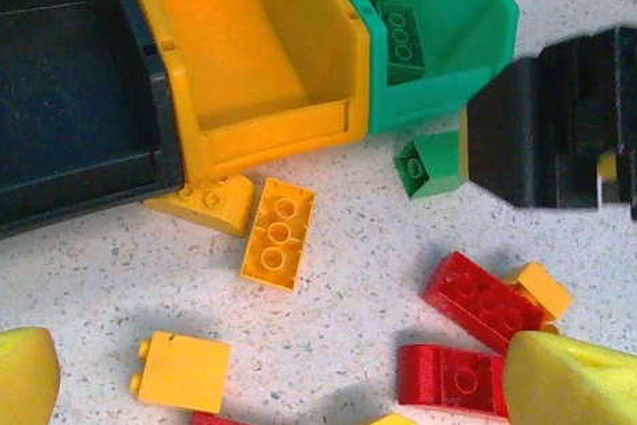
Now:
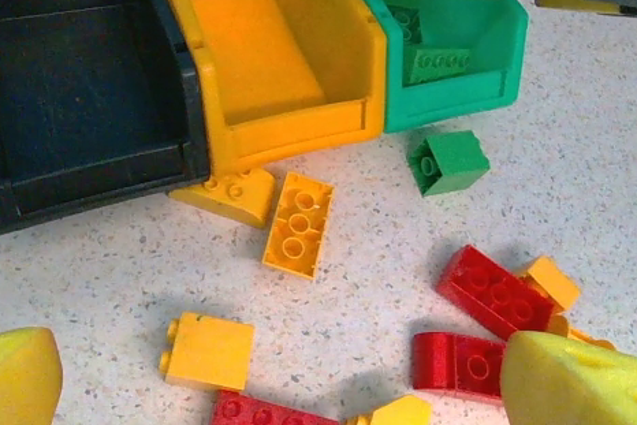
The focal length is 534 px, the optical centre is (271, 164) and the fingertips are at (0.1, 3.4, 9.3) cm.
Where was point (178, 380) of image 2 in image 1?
[151, 401]
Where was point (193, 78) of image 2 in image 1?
[163, 82]
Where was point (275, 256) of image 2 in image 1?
[254, 267]
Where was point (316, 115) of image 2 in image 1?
[297, 117]
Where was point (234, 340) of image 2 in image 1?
[209, 359]
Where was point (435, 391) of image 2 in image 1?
[421, 406]
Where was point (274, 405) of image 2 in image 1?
out of view
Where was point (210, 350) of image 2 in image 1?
[184, 369]
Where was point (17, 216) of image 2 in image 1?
out of view
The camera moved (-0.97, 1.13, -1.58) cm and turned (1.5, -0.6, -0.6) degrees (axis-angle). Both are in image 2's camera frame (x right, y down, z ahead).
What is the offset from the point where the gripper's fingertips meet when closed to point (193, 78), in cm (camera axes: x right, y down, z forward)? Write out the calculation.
Same point in image 1: (163, 82)
Lens distortion: small
Corrected for the turn = (163, 82) rotated by (-1.5, 0.6, 0.6) degrees = (170, 95)
Shift in x = 170 - 193 = -23 px
Pixels from centre = 170 - 271 = -101 px
Depth = (focal length * move right - pixels from centre * move ahead) / shift = (534 * (-0.97) - (-101) * (-1.58)) / (-23) = (-517.98 - 159.58) / (-23) = -677.56 / (-23) = 29.5 cm
Right of the camera = (x - centre x) * depth / focal length = (193 - 271) * 29.5 / 534 = -4.3 cm
Down from the camera = (y - centre y) * depth / focal length = (78 - 164) * 29.5 / 534 = -4.8 cm
From the fingertips = (right, down, depth) - fingertips = (-4.3, -4.8, 29.5) - (0.1, 3.4, 9.3) = (-4.4, -8.2, 20.2) cm
Between the fingers? no
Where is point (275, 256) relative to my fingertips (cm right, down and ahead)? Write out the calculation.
Same point in image 1: (254, 267)
Lens distortion: small
Corrected for the turn = (254, 267) rotated by (-1.5, 0.6, 0.6) degrees = (258, 281)
Shift in y = 281 - 256 = 25 px
Pixels from centre = 281 - 164 = 117 px
Depth = (focal length * move down - pixels from centre * move ahead) / shift = (534 * 1.13 - 117 * (-1.58)) / 25 = (603.42 - (-184.86)) / 25 = 788.28 / 25 = 31.5 cm
Right of the camera = (x - centre x) * depth / focal length = (275 - 271) * 31.5 / 534 = 0.2 cm
Down from the camera = (y - centre y) * depth / focal length = (256 - 164) * 31.5 / 534 = 5.4 cm
From the fingertips = (right, down, depth) - fingertips = (0.2, 5.4, 31.5) - (0.1, 3.4, 9.3) = (0.1, 2.0, 22.2) cm
Between the fingers? no
